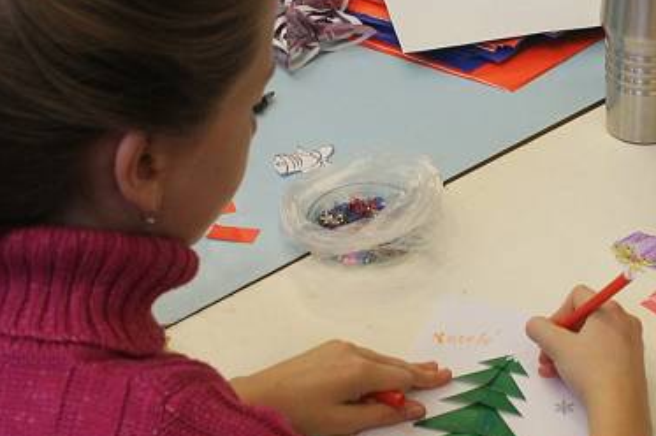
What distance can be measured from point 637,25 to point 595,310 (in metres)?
0.35

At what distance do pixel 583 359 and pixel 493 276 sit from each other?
174 mm

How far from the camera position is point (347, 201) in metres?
1.15

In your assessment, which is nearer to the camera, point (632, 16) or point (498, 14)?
point (632, 16)

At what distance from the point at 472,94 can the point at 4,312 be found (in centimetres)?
72

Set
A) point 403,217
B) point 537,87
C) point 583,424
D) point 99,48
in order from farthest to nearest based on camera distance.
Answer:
point 537,87
point 403,217
point 583,424
point 99,48

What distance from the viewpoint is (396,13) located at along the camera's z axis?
1.42 metres

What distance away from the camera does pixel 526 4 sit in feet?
4.61

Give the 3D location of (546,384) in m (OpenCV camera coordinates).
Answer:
(0.17, 0.13, 0.91)

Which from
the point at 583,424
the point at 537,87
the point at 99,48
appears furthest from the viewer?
the point at 537,87

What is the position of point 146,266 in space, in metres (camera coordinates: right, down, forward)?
(-0.11, 0.03, 0.75)

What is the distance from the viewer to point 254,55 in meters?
0.76

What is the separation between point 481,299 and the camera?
100 cm

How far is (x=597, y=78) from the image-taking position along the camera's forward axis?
1.31 meters

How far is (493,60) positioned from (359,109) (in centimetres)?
18

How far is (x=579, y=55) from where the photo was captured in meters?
1.35

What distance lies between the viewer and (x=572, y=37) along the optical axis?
4.53ft

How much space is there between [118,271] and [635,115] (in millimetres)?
638

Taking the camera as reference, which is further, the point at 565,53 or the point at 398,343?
the point at 565,53

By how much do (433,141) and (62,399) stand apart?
63 centimetres

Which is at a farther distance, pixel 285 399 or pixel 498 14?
pixel 498 14

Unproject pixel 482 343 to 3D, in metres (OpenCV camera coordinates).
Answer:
(0.13, 0.10, 0.96)

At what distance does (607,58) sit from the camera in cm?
119
